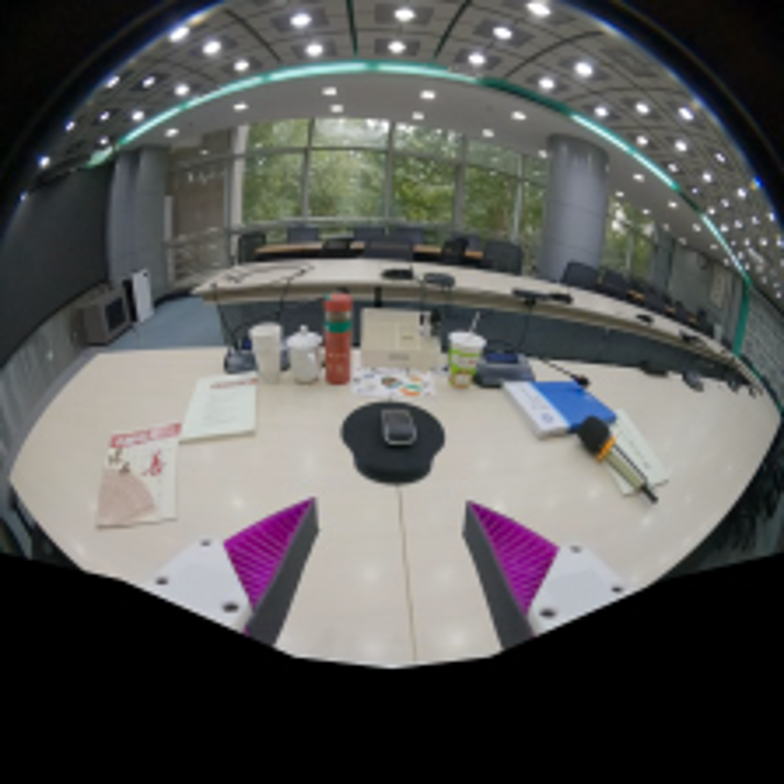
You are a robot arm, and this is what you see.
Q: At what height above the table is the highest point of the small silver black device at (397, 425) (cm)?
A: 2.6 centimeters
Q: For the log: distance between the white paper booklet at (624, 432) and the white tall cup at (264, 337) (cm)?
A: 96.2 centimeters
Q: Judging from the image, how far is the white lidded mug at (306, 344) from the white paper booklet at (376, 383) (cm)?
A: 20.5 centimeters
